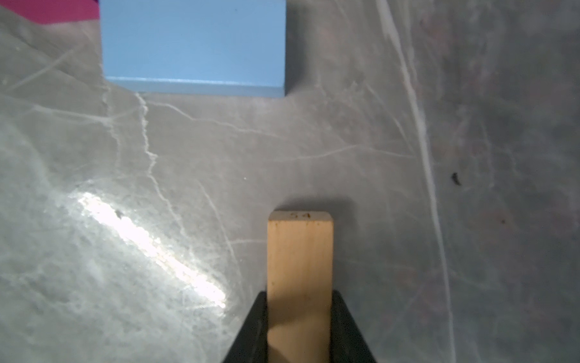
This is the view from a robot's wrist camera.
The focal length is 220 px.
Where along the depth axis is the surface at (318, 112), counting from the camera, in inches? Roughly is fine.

3 inches.

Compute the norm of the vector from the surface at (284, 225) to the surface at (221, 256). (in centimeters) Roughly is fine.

3 centimeters.

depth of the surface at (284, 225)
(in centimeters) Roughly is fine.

8 centimeters.

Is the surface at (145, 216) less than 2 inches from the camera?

No.

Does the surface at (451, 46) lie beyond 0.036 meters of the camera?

Yes.

